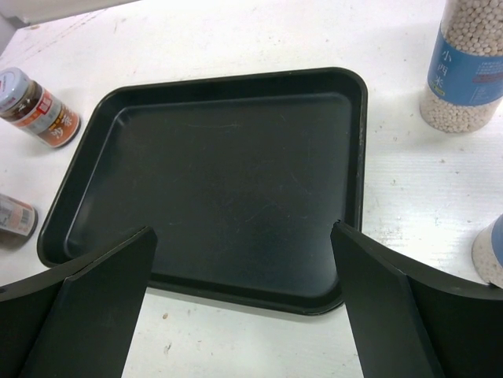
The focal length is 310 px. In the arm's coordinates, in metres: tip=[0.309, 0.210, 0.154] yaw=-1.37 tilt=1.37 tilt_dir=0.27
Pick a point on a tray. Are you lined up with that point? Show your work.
Tray: at (241, 167)
Going straight down, the gripper lands at: (297, 284)
Offset right in the picture ≈ -0.049 m
Offset up in the picture ≈ 0.123 m
Picture right, in the arm's axes = (cos(yaw), sin(yaw)) = (cos(-1.37), sin(-1.37)) = (0.199, -0.980)
Picture up, in the arm's axes = (-sin(yaw), cos(yaw)) = (0.980, 0.199)
Move = offset right * picture right + offset up * picture up = -0.049 * (0.199, -0.980) + 0.123 * (0.980, 0.199) = (0.111, 0.072) m
Goal = tip + move = (0.309, 0.210) + (0.111, 0.072) = (0.420, 0.282) m
Length of the move = sqrt(0.111^2 + 0.072^2) = 0.132 m
Lined up (within 0.02 m)? 0.132 >= 0.02, so no
